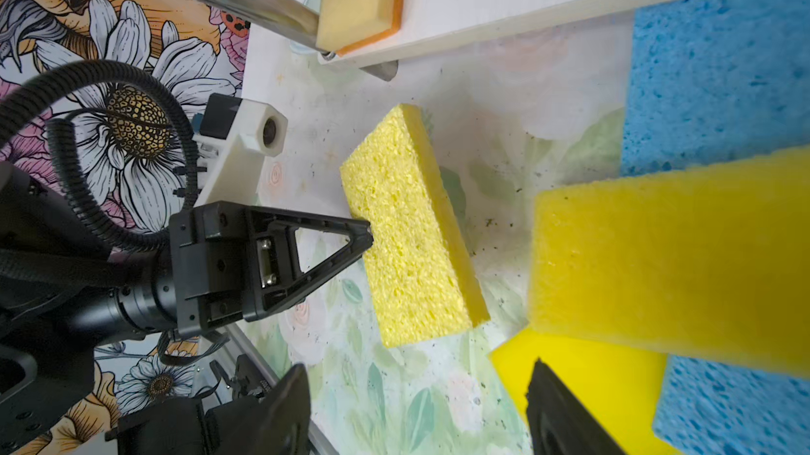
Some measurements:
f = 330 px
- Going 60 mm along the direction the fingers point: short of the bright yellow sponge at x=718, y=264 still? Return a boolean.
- False
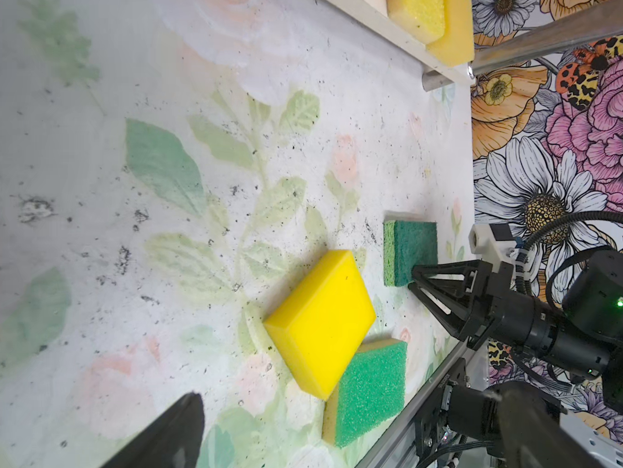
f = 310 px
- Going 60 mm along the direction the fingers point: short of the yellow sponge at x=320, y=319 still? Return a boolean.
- True
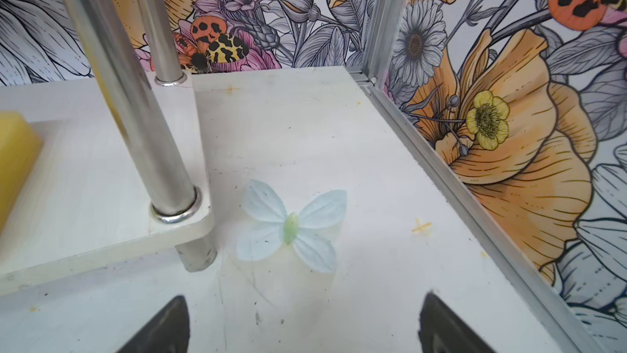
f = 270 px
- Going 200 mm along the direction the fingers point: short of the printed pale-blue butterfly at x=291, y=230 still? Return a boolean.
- False
